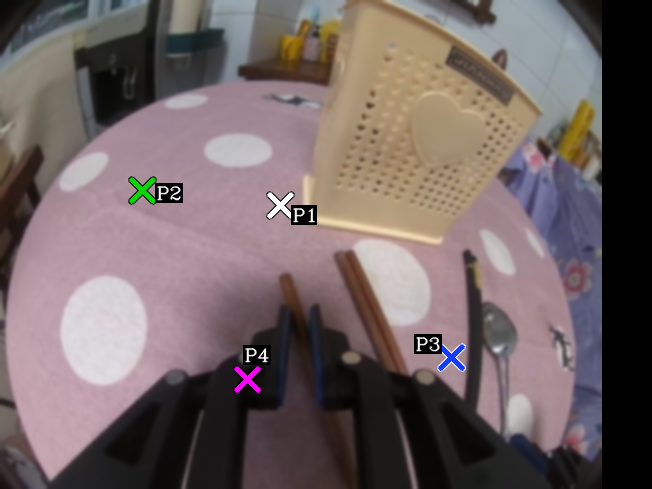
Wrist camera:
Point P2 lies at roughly 166 millimetres from the camera.
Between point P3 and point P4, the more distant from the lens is point P3.
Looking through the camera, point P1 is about 181 millimetres away.
